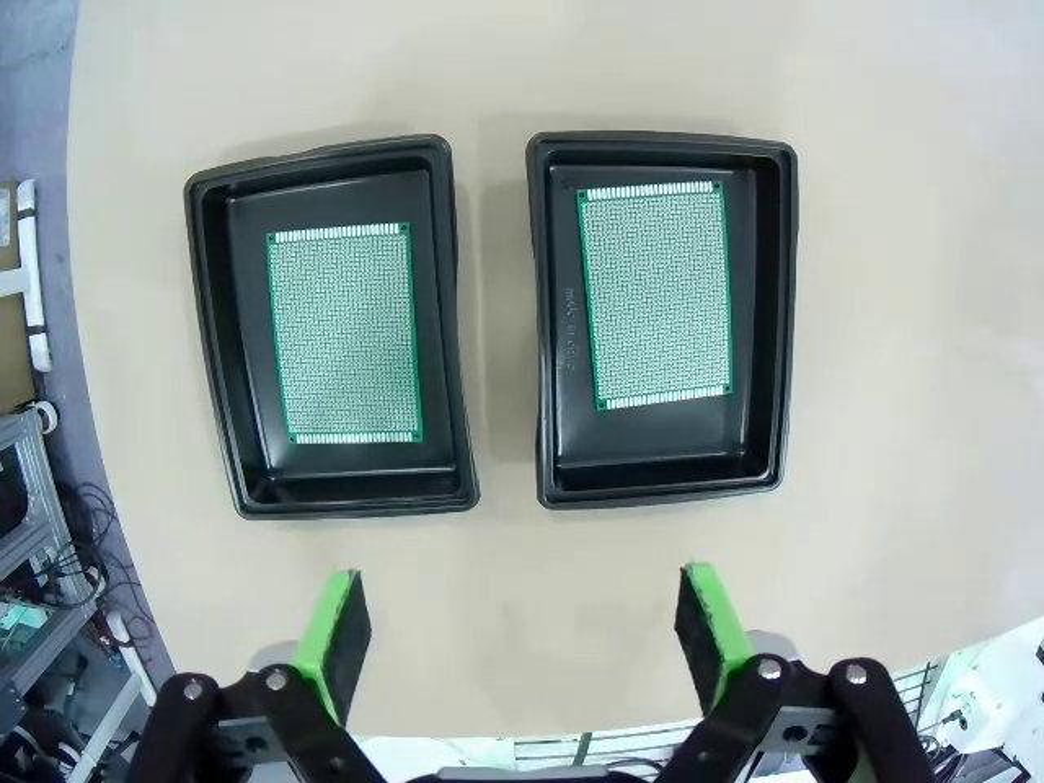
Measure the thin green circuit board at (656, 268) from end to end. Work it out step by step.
Physical size ≈ 12.1 cm
Edges: (649, 185), (669, 402)
Size in pixels = √((669 - 649)² + (402 - 185)²) = 218 px
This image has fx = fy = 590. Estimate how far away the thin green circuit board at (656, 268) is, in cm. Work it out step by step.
Depth = focal length · physical size / size in pixels = 590 · 12.1 / 218 = 32.7 cm
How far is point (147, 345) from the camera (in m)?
0.304
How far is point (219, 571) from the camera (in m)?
0.350
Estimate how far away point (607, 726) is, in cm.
40.1
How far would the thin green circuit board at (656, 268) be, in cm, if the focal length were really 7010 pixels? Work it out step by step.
Depth = focal length · physical size / size in pixels = 7010 · 12.1 / 218 = 389.1 cm
